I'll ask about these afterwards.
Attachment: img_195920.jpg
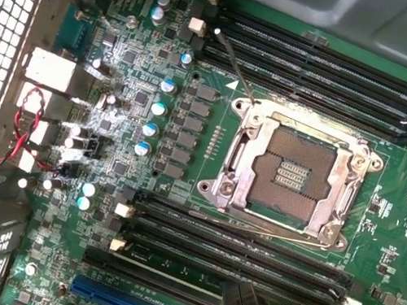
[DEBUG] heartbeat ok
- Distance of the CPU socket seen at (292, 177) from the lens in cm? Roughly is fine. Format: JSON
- {"estimate_cm": 20}
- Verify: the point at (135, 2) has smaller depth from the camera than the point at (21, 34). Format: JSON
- {"estimate": false}
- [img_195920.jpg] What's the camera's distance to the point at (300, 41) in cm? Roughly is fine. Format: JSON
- {"estimate_cm": 20}
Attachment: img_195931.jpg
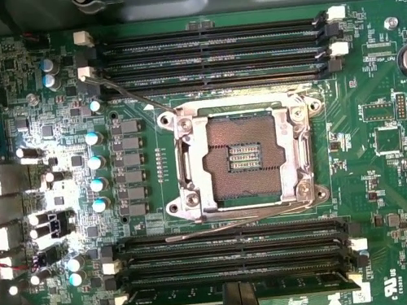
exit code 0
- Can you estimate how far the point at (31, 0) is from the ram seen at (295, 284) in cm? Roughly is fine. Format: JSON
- {"estimate_cm": 22}
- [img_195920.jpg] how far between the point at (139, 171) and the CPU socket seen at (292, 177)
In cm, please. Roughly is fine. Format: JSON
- {"estimate_cm": 10}
